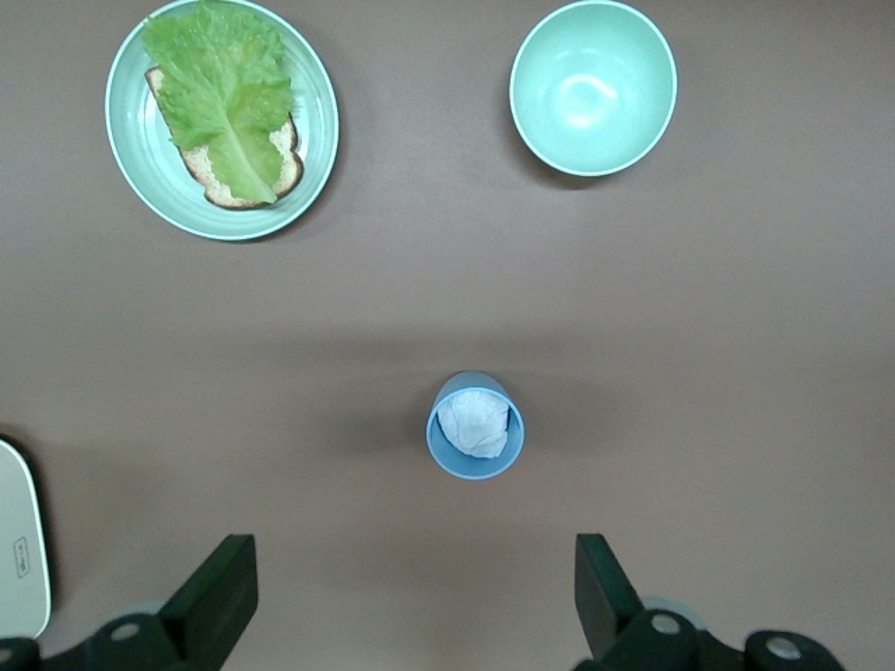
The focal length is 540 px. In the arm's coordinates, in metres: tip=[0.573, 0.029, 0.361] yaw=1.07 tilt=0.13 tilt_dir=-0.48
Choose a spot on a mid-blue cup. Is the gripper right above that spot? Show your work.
Mid-blue cup: pixel (467, 467)
Spot straight below the gripper: (439, 323)
Gap right in the picture: about 0.023 m
Gap up in the picture: about -0.111 m
Picture right, in the arm's axes = (cos(yaw), sin(yaw)) = (cos(1.07), sin(1.07)) = (0.480, 0.877)
Picture up, in the arm's axes = (-sin(yaw), cos(yaw)) = (-0.877, 0.480)
Move = gap right * picture right + gap up * picture up = 0.023 * (0.480, 0.877) + (-0.111) * (-0.877, 0.480) = (0.108, -0.033) m
Target = tip + move = (0.573, 0.029) + (0.108, -0.033) = (0.681, -0.004) m
Distance to move = sqrt(0.108^2 + (-0.033)^2) = 0.113 m
Lined up (within 0.02 m)? 0.113 >= 0.02, so no
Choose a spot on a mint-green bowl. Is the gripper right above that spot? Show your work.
Mint-green bowl: pixel (595, 76)
Spot straight below the gripper: (439, 323)
Gap right in the picture: about 0.141 m
Gap up in the picture: about 0.219 m
Picture right, in the arm's axes = (cos(yaw), sin(yaw)) = (cos(1.07), sin(1.07)) = (0.480, 0.877)
Picture up, in the arm's axes = (-sin(yaw), cos(yaw)) = (-0.877, 0.480)
Move = gap right * picture right + gap up * picture up = 0.141 * (0.480, 0.877) + 0.219 * (-0.877, 0.480) = (-0.124, 0.229) m
Target = tip + move = (0.573, 0.029) + (-0.124, 0.229) = (0.449, 0.258) m
Distance to move = sqrt((-0.124)^2 + 0.229^2) = 0.260 m
Lined up (within 0.02 m)? 0.260 >= 0.02, so no
